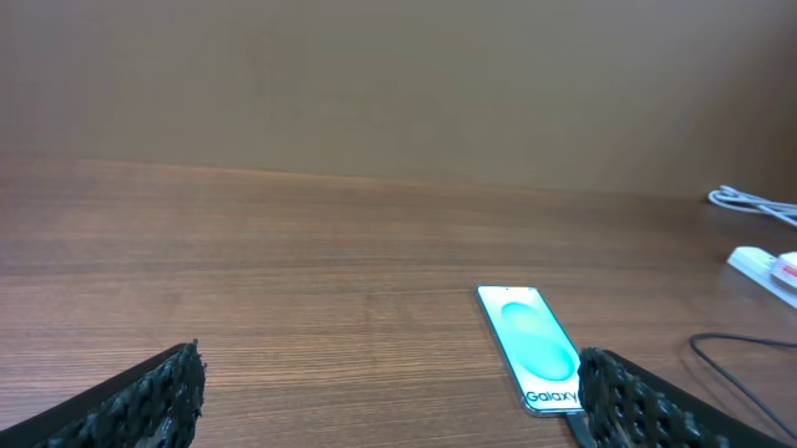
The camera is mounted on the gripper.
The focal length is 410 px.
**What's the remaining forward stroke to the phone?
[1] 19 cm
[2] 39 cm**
1

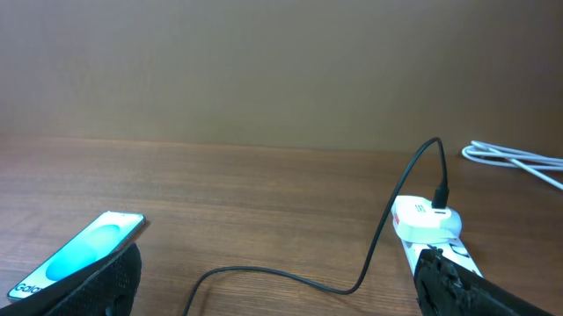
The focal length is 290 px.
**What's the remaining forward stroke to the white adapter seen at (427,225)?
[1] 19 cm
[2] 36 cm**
1

